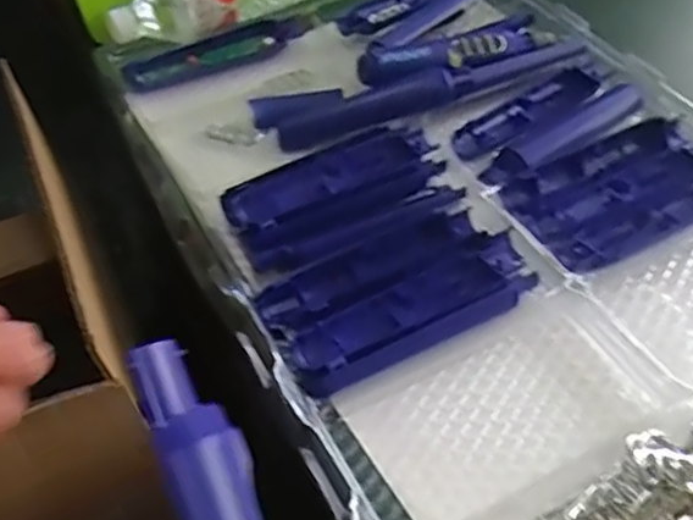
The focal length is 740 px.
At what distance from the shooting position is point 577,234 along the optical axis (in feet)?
1.78

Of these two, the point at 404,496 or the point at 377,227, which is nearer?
the point at 404,496

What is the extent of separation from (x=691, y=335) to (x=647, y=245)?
3.19 inches

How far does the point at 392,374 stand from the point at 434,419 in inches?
1.64

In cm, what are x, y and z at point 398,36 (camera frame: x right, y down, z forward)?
(5.0, -21.7, 72.2)

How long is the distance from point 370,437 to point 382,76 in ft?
1.05

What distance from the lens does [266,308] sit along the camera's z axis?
1.656ft

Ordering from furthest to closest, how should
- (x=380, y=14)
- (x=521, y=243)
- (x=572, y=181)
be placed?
(x=380, y=14) > (x=572, y=181) > (x=521, y=243)

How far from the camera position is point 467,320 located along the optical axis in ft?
1.59

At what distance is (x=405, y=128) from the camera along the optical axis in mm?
605

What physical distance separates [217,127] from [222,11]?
0.18 m

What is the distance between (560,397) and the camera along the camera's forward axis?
18.48 inches

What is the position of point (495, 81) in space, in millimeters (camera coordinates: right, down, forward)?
(130, -156, 650)

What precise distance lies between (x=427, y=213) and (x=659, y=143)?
20.7 centimetres

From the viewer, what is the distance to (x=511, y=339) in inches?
19.54

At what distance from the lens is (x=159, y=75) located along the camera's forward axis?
2.310 ft

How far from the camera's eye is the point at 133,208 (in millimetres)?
1229

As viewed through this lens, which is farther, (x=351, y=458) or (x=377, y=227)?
(x=377, y=227)

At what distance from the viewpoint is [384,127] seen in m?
0.61

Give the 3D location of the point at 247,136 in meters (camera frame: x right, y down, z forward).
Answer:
(-0.085, -0.106, 0.638)

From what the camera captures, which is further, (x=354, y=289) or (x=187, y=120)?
(x=187, y=120)

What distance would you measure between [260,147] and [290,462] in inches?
13.07

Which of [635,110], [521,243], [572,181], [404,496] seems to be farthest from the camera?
[635,110]
